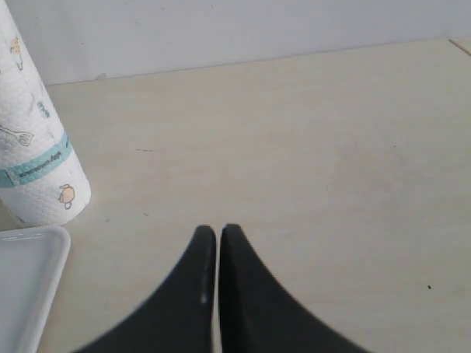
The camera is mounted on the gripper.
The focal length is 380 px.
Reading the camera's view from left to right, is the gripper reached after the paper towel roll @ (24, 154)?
Yes

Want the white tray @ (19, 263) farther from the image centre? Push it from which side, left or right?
Right

